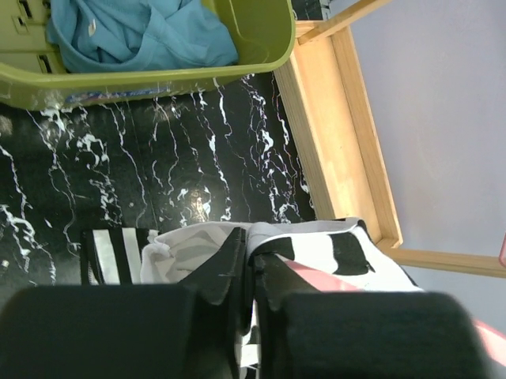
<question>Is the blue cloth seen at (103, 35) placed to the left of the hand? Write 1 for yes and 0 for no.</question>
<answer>1</answer>
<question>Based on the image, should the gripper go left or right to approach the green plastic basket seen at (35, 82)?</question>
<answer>Left</answer>
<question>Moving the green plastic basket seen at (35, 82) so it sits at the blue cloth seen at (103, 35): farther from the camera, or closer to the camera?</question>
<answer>Farther</answer>
